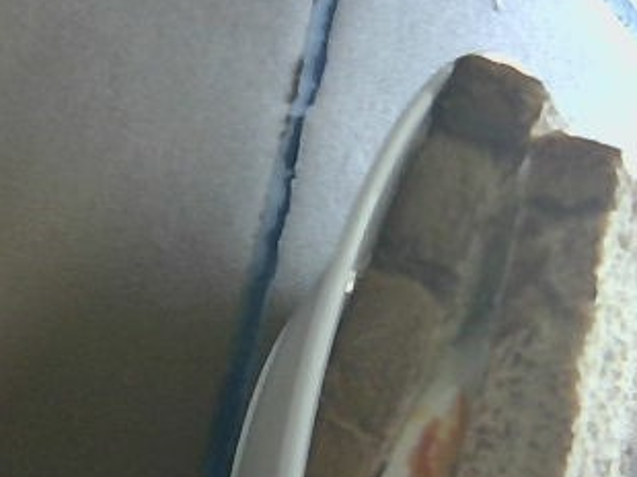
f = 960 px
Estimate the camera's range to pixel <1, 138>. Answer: 15.3 centimetres
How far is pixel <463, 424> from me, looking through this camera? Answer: 16.4 centimetres
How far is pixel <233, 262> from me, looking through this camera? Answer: 20.4 centimetres
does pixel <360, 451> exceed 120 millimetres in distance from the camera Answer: yes
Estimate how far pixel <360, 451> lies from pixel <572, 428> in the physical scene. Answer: 3.5 centimetres
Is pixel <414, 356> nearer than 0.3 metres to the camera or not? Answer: yes
